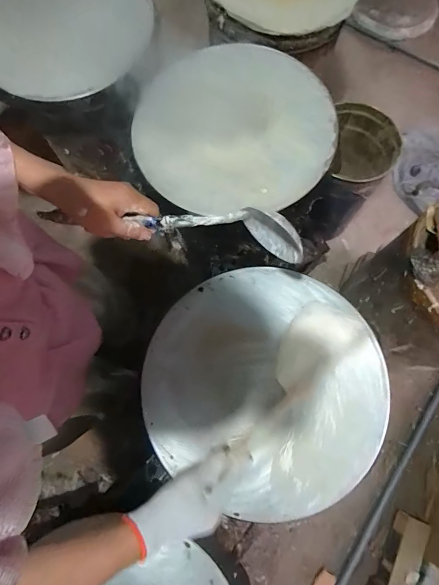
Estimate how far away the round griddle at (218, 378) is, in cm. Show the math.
Edges: (264, 267), (264, 523)
Real size: about 41.4 cm
Apparent size = 523 - 267 = 256 px
Focal length: about 350 px
Depth = focal length * real size / apparent size = 350 * 41.4 / 256 = 56.6 cm
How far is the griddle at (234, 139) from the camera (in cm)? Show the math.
Edges: (131, 129), (338, 129)
Real size: about 40.1 cm
Apparent size = 338 - 131 = 207 px
Depth = focal length * real size / apparent size = 350 * 40.1 / 207 = 67.8 cm
